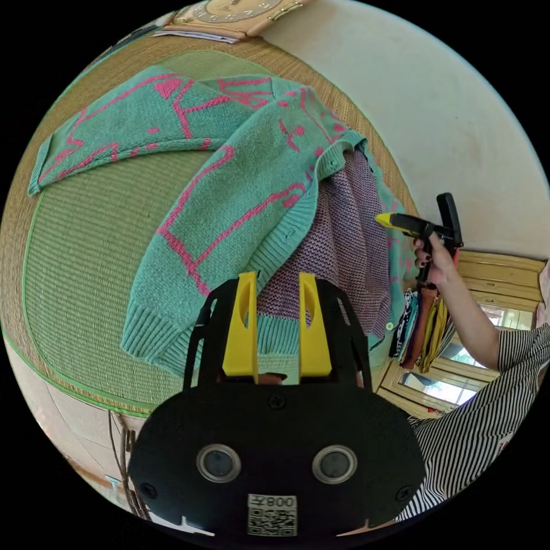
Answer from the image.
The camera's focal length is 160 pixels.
lens-to-point at (334, 181) distance (centimetres) = 23
less depth (the point at (215, 389) vs the point at (389, 155)) = point at (215, 389)
the point at (145, 228) or the point at (243, 380) nearer camera = point at (243, 380)
viewer distance to the point at (392, 271) (centimetres) = 39
